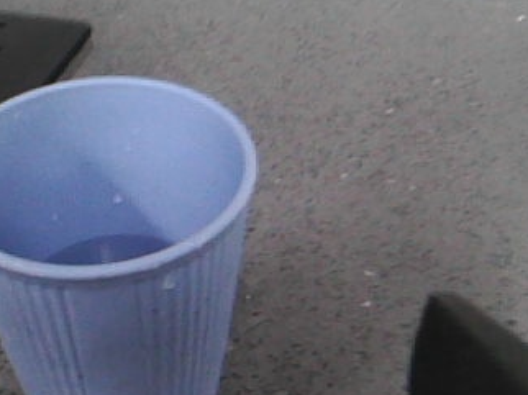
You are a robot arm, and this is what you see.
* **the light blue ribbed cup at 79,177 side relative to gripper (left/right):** left
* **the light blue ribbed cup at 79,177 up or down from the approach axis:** down
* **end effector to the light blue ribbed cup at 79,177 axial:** 0.130 m
